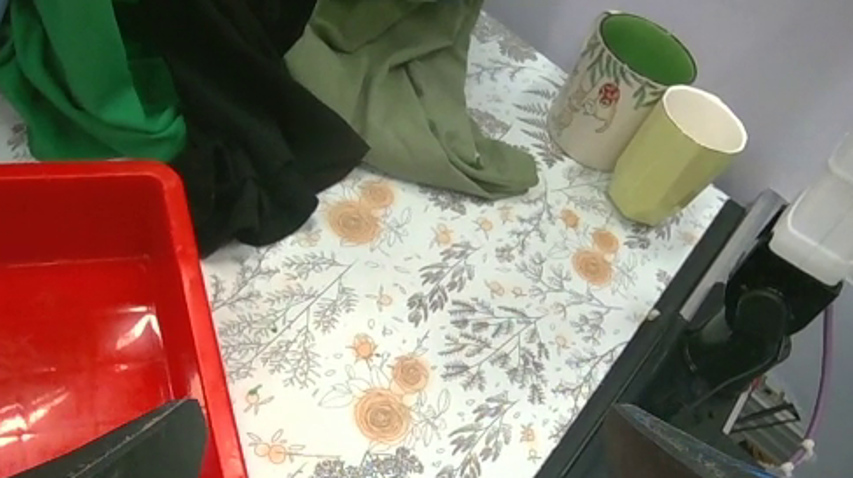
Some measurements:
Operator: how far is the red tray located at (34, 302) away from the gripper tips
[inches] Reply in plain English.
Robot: Around 14.7 inches, I'd say.
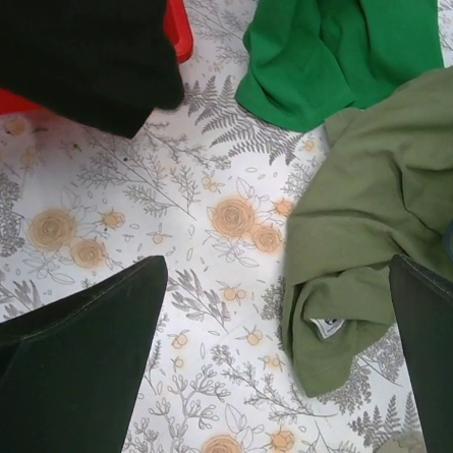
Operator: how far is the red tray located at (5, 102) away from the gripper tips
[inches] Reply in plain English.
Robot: Around 14.7 inches, I'd say.
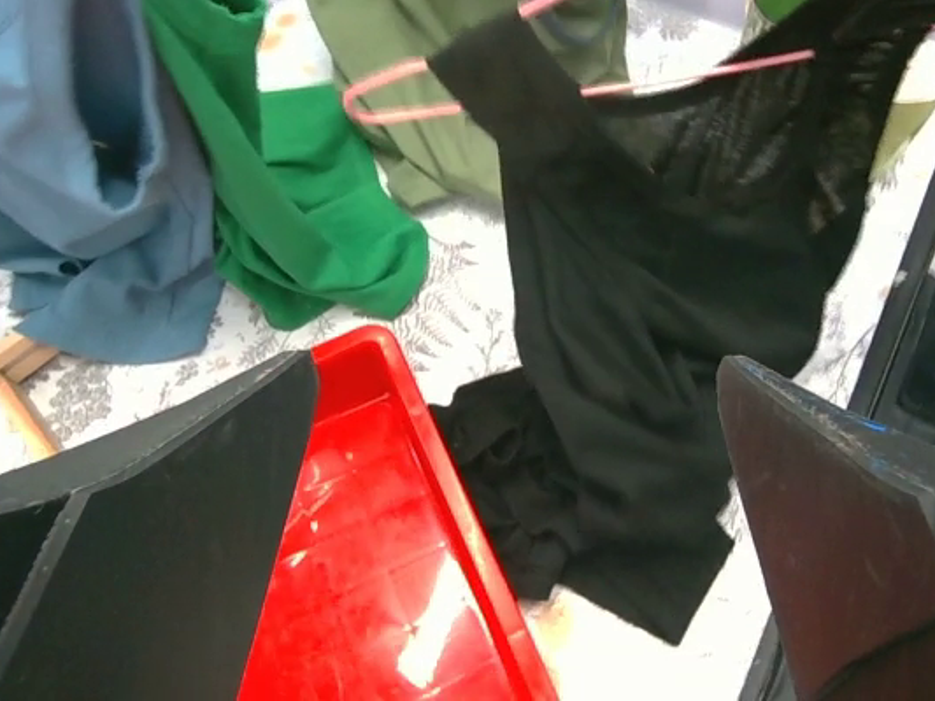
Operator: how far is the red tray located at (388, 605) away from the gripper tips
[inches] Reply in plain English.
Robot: Around 14.2 inches, I'd say.
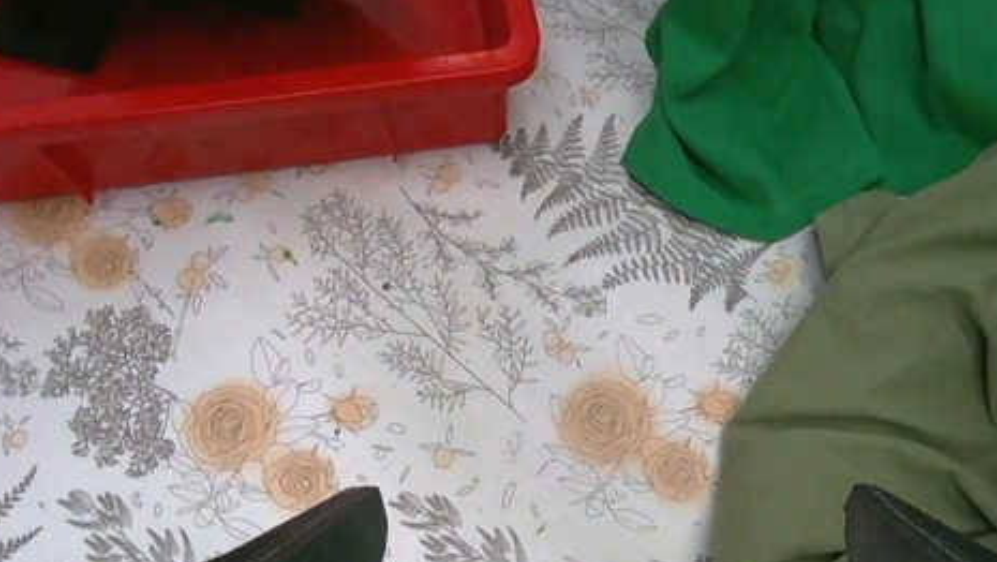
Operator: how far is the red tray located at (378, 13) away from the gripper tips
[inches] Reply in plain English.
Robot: Around 15.9 inches, I'd say.
